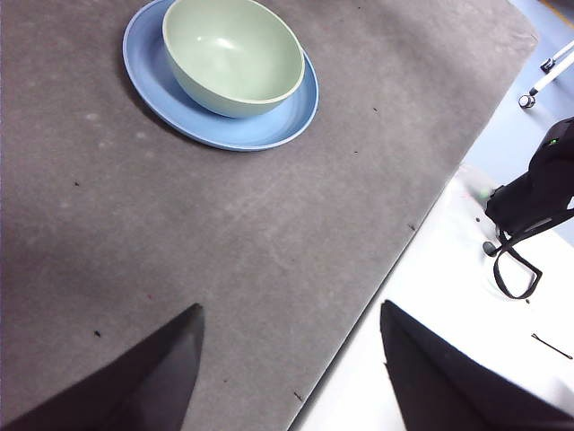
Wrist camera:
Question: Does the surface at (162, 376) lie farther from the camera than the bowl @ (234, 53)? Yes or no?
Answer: no

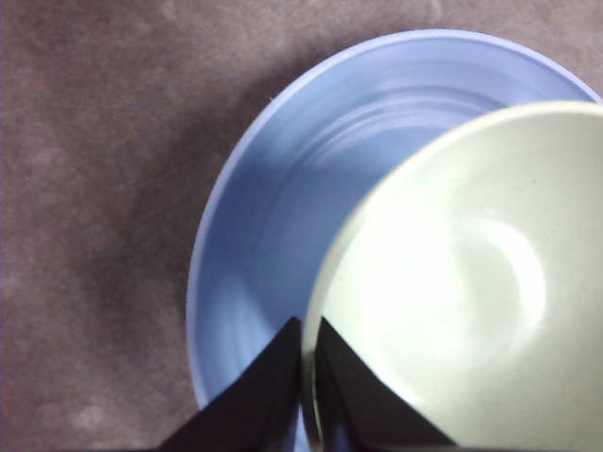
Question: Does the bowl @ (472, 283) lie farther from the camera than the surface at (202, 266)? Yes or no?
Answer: yes

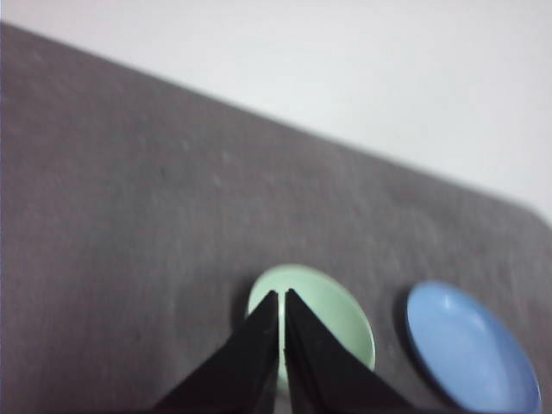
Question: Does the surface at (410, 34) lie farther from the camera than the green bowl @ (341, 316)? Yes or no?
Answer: yes

